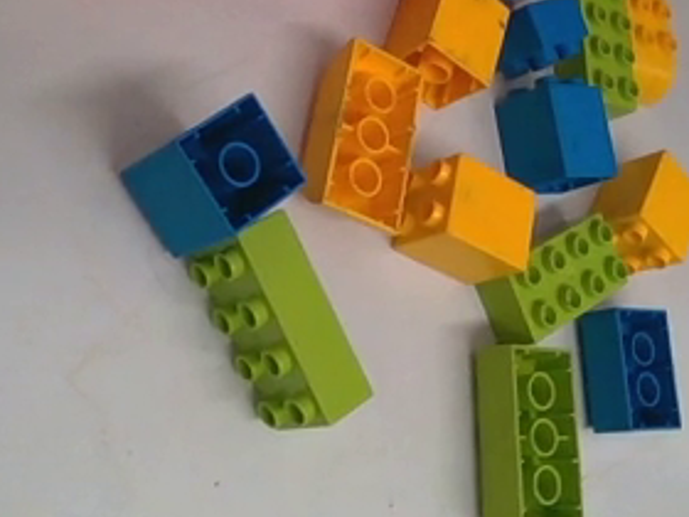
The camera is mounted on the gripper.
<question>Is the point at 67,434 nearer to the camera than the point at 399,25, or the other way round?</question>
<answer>The nearer one is the point at 67,434.</answer>
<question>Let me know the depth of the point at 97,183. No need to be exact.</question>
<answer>Maybe 0.29 m.</answer>
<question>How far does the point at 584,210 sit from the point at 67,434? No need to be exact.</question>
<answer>Looks like 0.24 m.</answer>
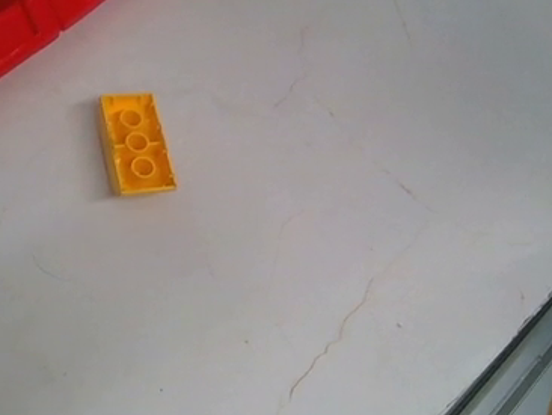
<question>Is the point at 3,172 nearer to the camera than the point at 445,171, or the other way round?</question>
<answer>The nearer one is the point at 3,172.</answer>
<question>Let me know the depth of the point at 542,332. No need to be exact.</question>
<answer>Maybe 0.42 m.</answer>
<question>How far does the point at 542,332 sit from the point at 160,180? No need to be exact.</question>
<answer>Looks like 0.28 m.</answer>
